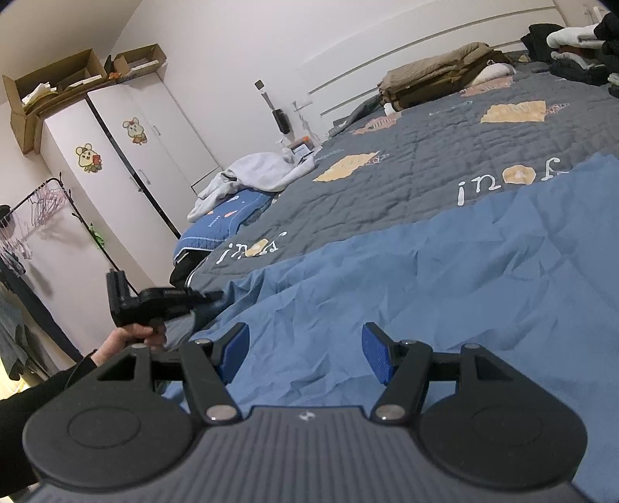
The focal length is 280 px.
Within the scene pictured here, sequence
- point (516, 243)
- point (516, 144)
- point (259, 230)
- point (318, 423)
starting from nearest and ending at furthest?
point (318, 423)
point (516, 243)
point (516, 144)
point (259, 230)

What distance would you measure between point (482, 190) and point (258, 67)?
1.85m

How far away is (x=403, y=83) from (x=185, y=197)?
1692 millimetres

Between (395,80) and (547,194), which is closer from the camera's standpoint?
(547,194)

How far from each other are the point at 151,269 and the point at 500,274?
1964 mm

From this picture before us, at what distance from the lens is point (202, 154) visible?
2.21m

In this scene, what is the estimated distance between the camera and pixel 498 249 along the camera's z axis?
243 mm

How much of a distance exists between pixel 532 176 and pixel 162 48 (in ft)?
8.71

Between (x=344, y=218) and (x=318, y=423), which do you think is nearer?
(x=318, y=423)

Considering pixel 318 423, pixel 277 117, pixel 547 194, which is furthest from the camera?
pixel 277 117

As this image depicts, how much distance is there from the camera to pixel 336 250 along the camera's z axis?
0.39 metres

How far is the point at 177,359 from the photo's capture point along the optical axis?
0.279ft

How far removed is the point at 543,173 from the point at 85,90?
249.6 centimetres

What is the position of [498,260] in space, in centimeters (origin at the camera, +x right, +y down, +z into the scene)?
(18.5, 0.0, 23.2)

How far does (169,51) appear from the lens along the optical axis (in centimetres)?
171.2

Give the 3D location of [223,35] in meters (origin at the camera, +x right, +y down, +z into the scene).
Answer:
(-0.592, -1.601, 1.519)

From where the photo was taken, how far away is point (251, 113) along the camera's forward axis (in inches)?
74.76

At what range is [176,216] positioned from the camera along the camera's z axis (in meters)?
1.95

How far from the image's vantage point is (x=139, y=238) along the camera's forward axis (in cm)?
171.1

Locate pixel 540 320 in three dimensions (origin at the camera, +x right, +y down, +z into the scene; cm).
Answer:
(17.9, 4.6, 16.3)

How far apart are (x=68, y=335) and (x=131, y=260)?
30.91 inches

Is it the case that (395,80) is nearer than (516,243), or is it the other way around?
(516,243)

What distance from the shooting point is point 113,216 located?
5.164 feet
